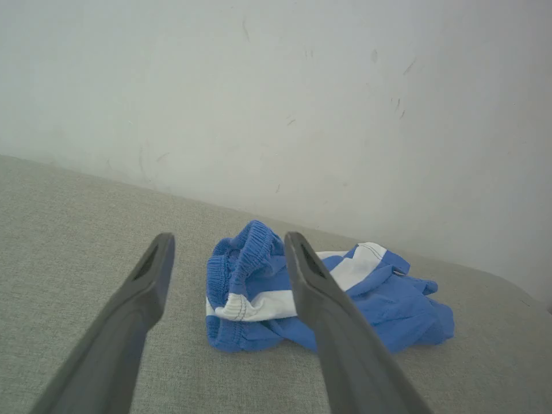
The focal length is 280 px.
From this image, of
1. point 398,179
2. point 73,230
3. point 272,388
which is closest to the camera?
point 272,388

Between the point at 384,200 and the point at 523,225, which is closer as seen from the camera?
the point at 384,200

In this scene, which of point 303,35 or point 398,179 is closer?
point 303,35

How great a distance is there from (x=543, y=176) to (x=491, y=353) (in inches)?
19.25

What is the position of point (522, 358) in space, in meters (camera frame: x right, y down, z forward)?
(0.290, 0.179, 0.359)

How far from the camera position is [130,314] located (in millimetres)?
66

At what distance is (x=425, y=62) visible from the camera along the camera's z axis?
469 millimetres

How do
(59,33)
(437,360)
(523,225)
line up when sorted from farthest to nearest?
(523,225), (59,33), (437,360)

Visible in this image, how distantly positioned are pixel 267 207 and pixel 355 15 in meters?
0.353

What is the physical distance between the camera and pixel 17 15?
337 millimetres

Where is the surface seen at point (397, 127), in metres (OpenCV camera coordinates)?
(0.213, -0.142, 0.525)

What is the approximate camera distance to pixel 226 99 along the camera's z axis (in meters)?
0.451

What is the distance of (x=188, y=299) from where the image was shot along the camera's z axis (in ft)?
0.801

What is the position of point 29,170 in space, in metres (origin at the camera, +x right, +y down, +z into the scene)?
(-0.316, -0.047, 0.322)

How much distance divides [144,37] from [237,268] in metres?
0.382

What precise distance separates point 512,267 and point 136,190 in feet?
3.038

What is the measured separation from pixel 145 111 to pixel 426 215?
23.91 inches

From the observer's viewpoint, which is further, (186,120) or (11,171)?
(186,120)

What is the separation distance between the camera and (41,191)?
0.962 feet

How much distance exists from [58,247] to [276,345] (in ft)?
0.703

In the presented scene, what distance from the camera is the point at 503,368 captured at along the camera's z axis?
33.0cm

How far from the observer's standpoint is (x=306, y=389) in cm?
22.1

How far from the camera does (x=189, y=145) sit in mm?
485
